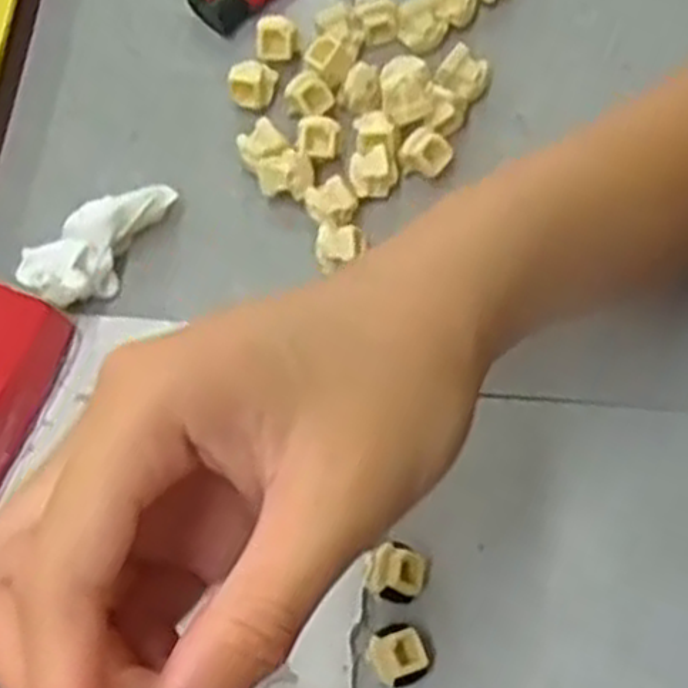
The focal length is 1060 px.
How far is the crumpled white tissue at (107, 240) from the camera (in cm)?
32.7
